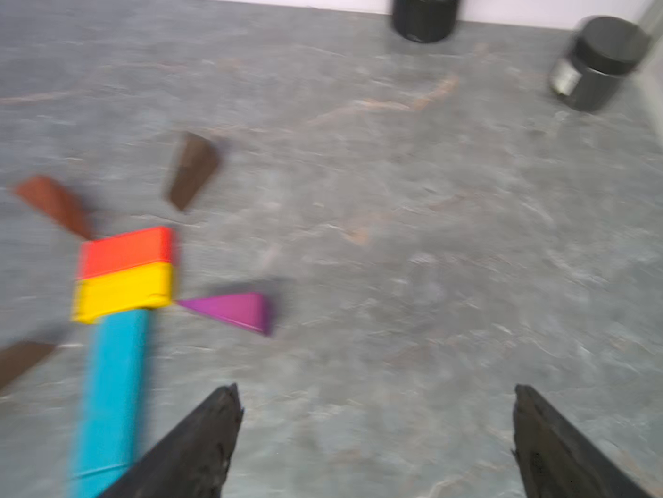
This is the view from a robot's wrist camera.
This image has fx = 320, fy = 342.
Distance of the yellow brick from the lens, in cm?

23.7 centimeters

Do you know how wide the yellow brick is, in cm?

3.0 centimeters

